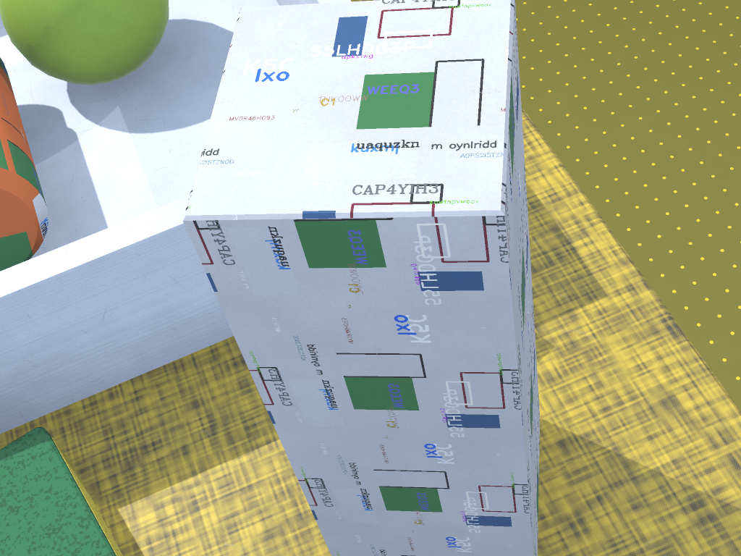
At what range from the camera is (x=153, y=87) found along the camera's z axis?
57.0cm

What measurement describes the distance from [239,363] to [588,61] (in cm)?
106.8

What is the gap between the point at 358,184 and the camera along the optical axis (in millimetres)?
232

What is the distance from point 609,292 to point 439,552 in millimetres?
145

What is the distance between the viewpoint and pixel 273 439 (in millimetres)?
434

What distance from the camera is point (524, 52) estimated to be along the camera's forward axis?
1.451 meters

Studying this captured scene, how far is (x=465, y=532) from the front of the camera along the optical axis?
0.347m

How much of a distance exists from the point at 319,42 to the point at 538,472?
20.6 centimetres

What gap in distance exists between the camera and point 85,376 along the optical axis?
17.75 inches

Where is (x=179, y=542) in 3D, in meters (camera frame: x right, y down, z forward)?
(-0.072, 0.100, 0.413)

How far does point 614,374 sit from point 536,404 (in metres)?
0.056

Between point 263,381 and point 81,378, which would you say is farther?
point 81,378

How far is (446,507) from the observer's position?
1.095 feet

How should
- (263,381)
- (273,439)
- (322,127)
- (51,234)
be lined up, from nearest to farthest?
(322,127) < (263,381) < (273,439) < (51,234)

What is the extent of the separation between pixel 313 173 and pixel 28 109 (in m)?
0.383

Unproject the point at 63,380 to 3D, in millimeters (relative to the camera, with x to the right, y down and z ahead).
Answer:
(-125, 42, 447)

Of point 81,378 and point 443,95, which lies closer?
point 443,95

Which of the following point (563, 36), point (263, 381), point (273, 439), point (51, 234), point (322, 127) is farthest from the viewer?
point (563, 36)

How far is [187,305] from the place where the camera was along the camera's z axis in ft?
1.455

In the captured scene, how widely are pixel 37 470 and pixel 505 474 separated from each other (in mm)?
189

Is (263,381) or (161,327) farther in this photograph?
(161,327)

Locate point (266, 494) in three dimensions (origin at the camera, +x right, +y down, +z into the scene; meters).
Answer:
(-0.040, 0.083, 0.420)

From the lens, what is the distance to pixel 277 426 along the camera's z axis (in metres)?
0.304
